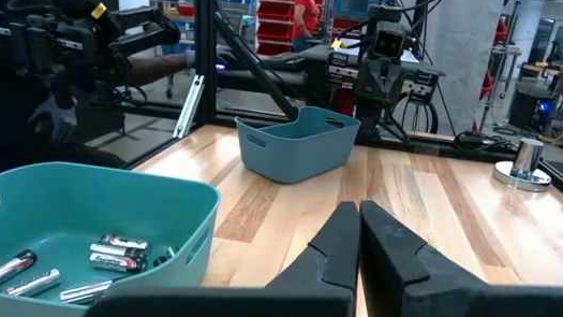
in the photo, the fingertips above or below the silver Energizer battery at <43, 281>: above
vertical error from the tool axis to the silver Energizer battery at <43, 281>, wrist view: down: 146 millimetres
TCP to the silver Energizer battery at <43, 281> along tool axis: 140 millimetres
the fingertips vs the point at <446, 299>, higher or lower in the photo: higher
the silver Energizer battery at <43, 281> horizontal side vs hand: left
